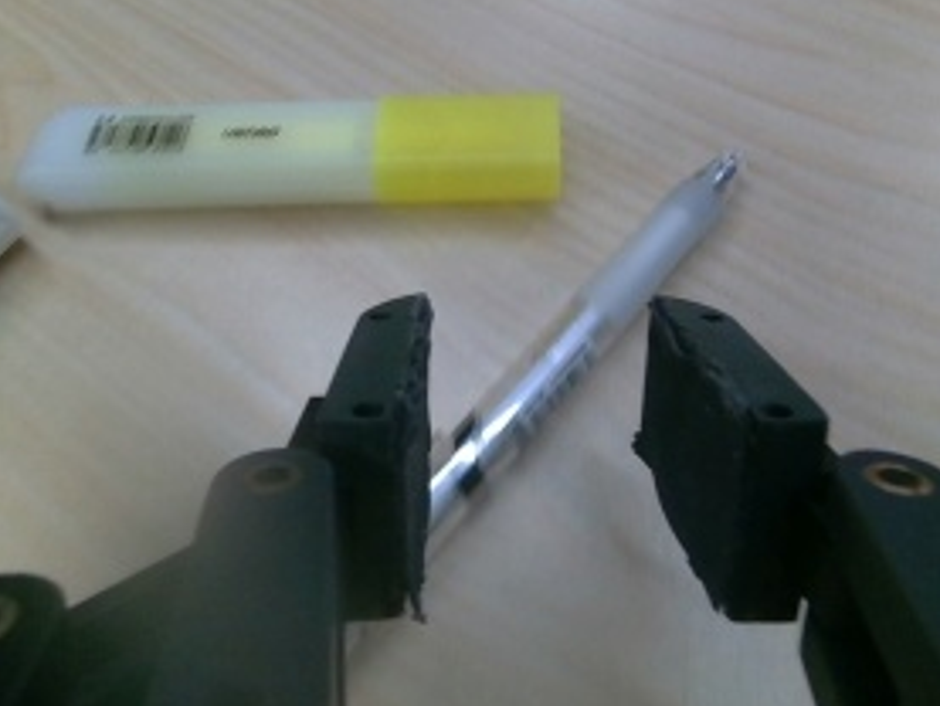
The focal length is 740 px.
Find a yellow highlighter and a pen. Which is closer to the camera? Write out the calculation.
Yellow highlighter: at (429, 151), depth ~ 15.6 cm
Pen: at (497, 425), depth ~ 13.2 cm
Compare the depths: 13.2 < 15.6
Closer: pen
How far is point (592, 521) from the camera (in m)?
0.132
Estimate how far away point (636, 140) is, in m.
0.175
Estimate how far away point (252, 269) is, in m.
0.162
